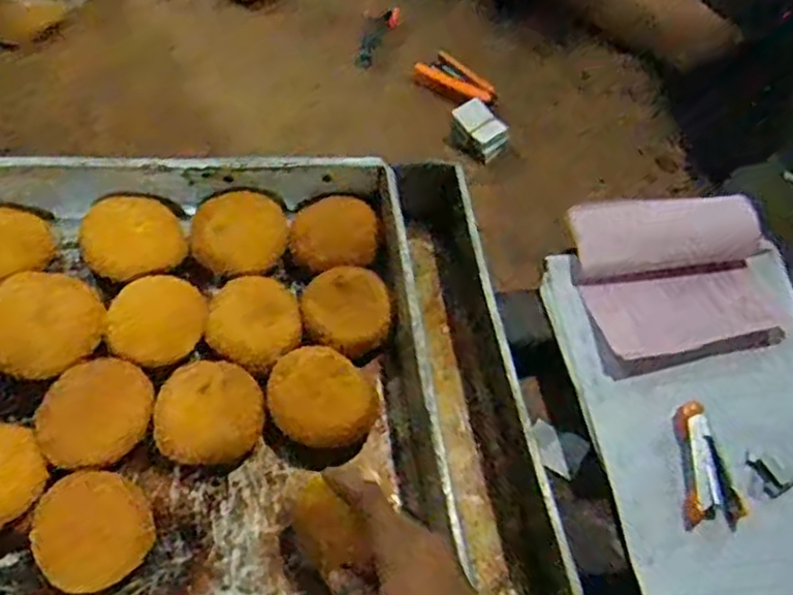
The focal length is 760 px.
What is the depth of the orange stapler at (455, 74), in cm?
86.5
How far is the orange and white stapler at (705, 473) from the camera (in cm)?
58.9
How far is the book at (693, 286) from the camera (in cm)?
67.3
